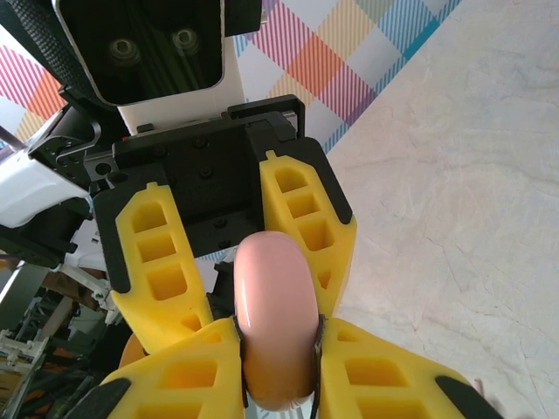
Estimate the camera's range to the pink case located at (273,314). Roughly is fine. Somewhere near 8 centimetres.
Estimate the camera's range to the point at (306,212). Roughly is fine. Somewhere near 12 centimetres.
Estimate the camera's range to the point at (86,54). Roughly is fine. Somewhere near 9 centimetres.
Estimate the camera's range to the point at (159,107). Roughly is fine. Somewhere near 14 centimetres.
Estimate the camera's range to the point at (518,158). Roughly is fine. Somewhere near 39 centimetres.
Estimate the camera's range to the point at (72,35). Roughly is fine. Somewhere near 9 centimetres.
